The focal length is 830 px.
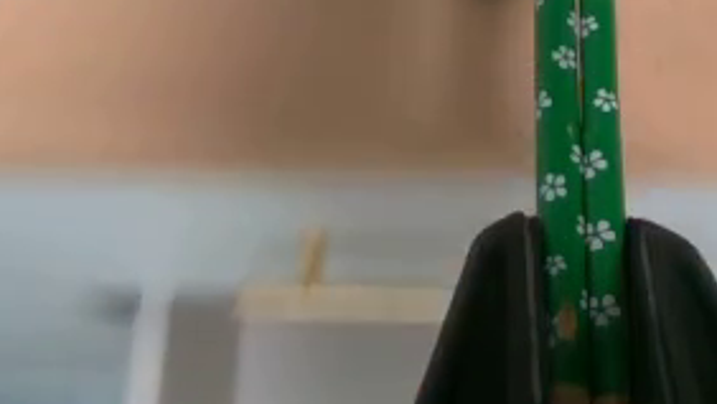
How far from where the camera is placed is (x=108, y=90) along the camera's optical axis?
0.269m

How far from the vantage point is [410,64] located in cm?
25.9

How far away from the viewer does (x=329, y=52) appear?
264 mm

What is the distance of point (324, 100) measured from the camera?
0.850 ft

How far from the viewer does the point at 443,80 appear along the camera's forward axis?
0.256 m

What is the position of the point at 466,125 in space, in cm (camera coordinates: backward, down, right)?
(-25.1, -2.3, 3.3)

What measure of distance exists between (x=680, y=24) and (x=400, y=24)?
87 mm

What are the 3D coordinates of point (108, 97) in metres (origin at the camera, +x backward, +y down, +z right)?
(-0.268, -0.030, -0.072)

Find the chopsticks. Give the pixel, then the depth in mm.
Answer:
(575,115), 135 mm

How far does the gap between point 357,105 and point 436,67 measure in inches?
1.05

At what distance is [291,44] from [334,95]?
22 millimetres

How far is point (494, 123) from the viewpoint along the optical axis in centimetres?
25.0

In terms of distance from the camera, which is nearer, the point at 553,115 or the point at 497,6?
the point at 553,115

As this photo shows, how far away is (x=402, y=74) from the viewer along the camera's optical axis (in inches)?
10.16

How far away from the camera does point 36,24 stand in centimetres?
27.8

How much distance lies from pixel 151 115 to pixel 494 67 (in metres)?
0.103
